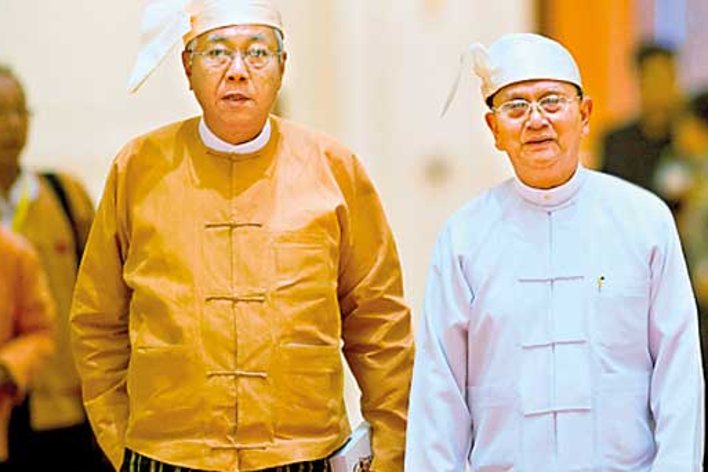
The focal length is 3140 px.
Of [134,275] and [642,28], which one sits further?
[642,28]

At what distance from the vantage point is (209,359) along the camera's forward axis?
280 inches

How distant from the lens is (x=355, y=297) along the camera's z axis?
24.5 feet

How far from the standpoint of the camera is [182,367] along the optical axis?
23.4 ft

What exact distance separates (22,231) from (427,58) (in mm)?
7938

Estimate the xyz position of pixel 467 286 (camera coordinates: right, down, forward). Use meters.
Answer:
(0.25, 0.11, 6.95)

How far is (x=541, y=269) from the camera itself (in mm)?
6875

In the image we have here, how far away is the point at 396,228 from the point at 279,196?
34.7ft

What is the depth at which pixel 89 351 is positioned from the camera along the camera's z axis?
7433mm

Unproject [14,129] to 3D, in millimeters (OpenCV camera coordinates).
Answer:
(-1093, -344, 10143)

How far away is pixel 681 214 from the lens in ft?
51.6

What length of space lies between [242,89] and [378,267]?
0.62 metres

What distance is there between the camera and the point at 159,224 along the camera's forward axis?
720 centimetres

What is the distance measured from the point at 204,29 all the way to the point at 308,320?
0.71 metres

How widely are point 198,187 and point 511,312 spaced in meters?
0.85

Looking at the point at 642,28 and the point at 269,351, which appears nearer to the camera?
the point at 269,351

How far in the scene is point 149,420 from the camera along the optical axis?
7.18 m

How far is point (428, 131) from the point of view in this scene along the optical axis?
17.9 m

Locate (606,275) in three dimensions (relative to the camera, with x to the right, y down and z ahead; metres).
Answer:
(0.55, 0.09, 6.85)

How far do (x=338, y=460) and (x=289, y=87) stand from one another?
10.9 m

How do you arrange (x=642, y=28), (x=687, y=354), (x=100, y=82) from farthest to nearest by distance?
(x=642, y=28) → (x=100, y=82) → (x=687, y=354)

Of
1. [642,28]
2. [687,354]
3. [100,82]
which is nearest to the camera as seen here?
[687,354]
